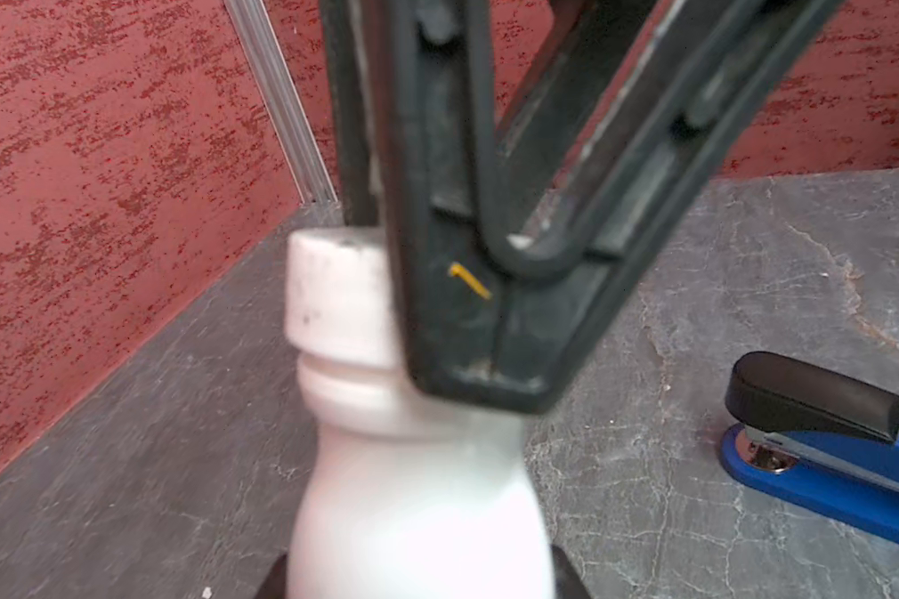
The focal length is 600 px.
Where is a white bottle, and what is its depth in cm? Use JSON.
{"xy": [421, 576], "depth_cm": 6.3}
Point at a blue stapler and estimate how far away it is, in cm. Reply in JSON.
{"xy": [830, 447], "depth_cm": 26.0}
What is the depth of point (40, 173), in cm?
55.6
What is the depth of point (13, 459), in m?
0.513
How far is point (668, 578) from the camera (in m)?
0.272
